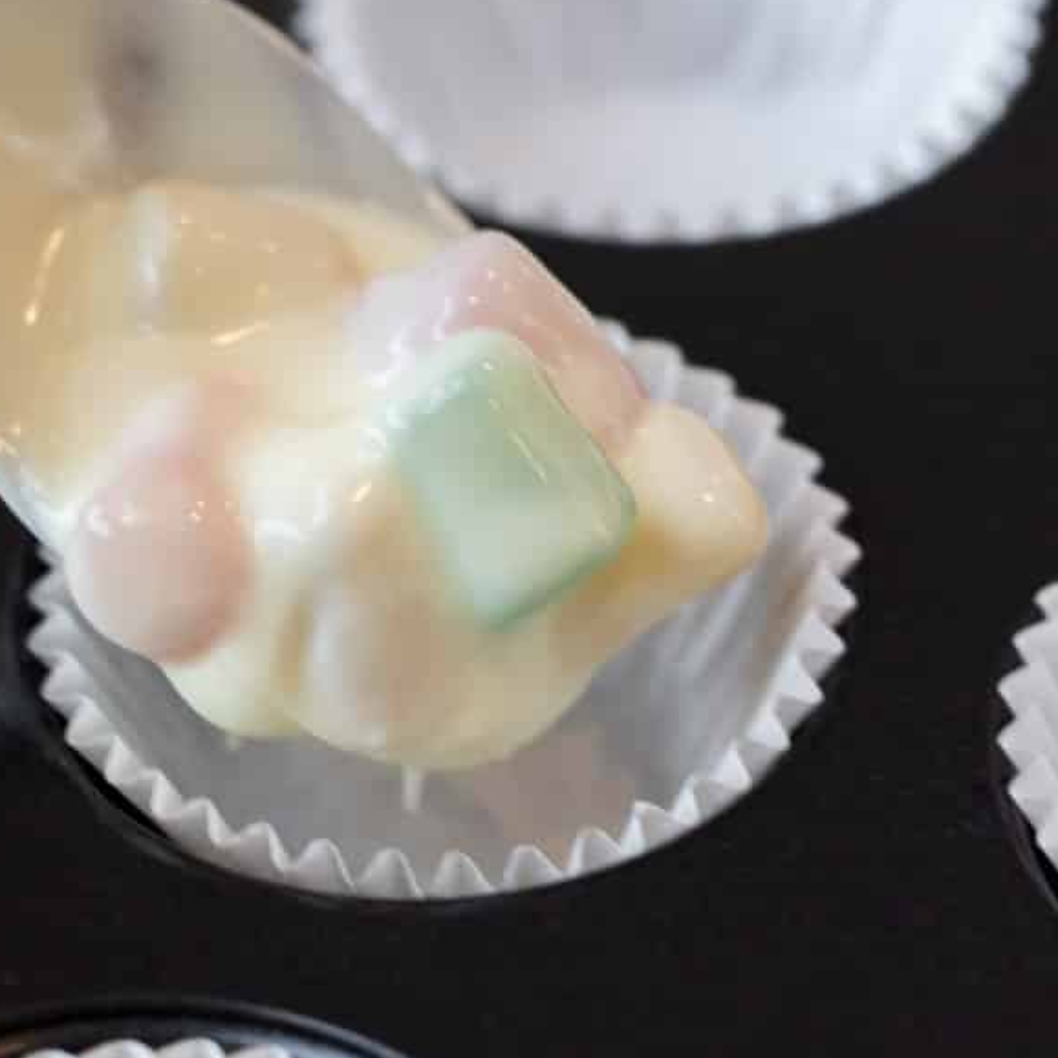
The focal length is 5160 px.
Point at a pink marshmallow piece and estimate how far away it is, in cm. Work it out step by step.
Pixel: (502, 306)
Edge pixels: (381, 277), (643, 388)
Span in pixels = sqrt((643 - 381)**2 + (388 - 277)**2) = 285 px
Physical span ~ 1.5 cm
Depth = focal length * physical span / span in pixels = 5160 * 1.5 / 285 = 27.2 cm
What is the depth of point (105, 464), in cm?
27.7
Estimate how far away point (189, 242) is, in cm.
28.4
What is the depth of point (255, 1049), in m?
0.27
